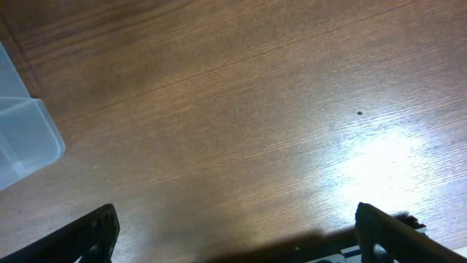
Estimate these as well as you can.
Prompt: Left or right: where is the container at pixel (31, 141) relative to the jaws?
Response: Left.

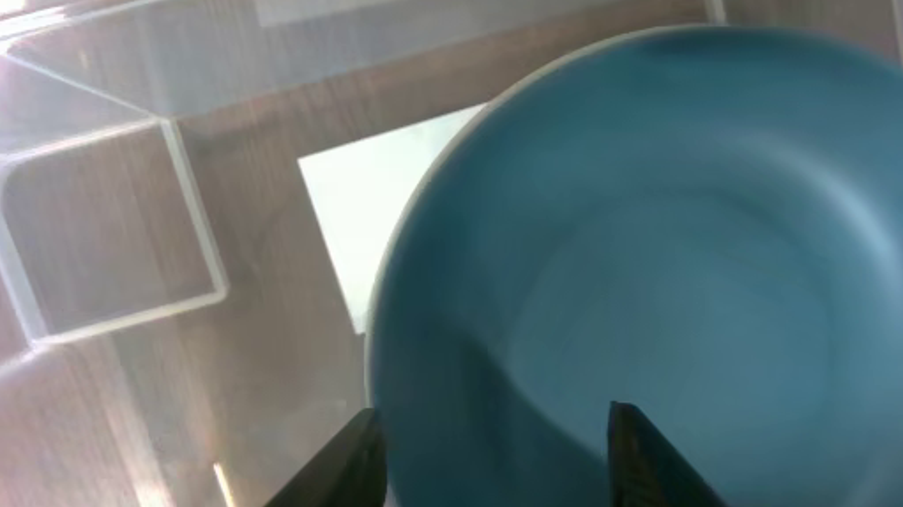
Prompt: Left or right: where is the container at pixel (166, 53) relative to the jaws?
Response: Left.

